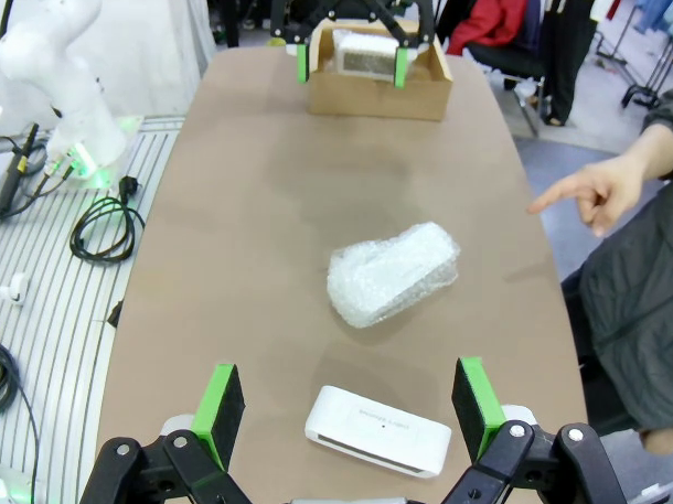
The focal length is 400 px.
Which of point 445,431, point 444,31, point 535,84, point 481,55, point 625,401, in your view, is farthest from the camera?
point 535,84

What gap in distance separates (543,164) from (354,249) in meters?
1.94

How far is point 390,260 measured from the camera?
0.43 meters

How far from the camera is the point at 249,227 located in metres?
0.55

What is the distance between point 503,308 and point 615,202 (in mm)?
198

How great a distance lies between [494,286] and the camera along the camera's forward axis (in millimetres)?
507

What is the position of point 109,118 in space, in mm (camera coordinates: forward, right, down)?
(744, -491, -290)

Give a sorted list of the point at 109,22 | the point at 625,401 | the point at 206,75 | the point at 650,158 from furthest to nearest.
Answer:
the point at 109,22, the point at 206,75, the point at 625,401, the point at 650,158

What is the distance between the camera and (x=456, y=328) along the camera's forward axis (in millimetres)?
474

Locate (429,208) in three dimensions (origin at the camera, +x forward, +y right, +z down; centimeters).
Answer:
(57.5, 13.6, -6.3)

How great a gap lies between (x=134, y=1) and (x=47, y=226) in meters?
1.18

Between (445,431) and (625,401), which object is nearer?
(445,431)

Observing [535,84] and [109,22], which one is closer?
[109,22]

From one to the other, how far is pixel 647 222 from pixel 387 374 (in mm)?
452

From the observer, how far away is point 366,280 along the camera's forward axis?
0.41 meters

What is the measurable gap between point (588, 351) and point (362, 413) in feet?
1.70

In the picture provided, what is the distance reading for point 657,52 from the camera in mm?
3305

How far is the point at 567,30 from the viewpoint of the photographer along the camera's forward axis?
1.72m

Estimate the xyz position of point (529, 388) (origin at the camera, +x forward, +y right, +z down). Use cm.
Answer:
(43.0, 23.3, 16.5)

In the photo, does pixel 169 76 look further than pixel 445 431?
Yes

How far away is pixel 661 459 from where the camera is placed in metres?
1.13

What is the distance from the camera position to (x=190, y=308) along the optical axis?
478mm

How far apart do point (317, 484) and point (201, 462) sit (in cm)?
34.6
